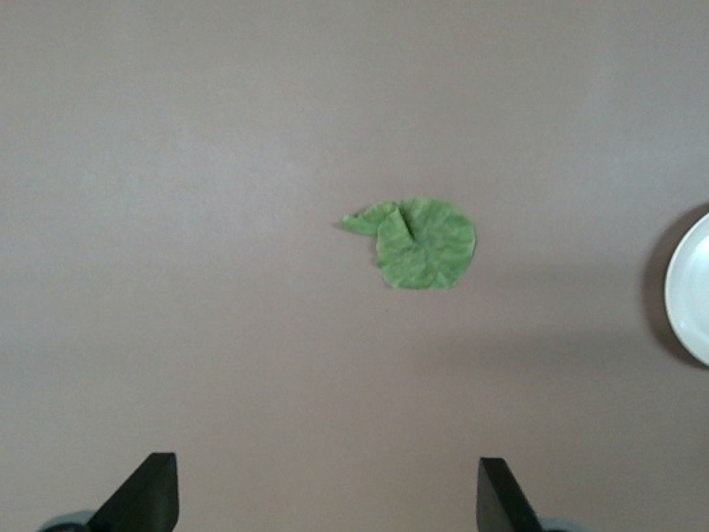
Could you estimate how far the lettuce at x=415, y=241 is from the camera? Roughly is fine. 23 inches
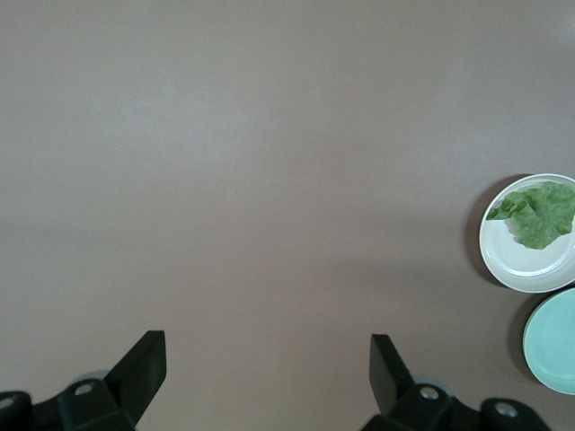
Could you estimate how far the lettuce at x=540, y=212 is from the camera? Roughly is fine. 22 inches
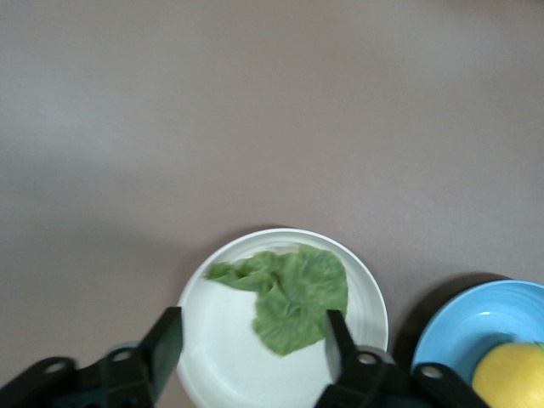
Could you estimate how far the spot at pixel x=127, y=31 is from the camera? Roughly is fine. 12 inches
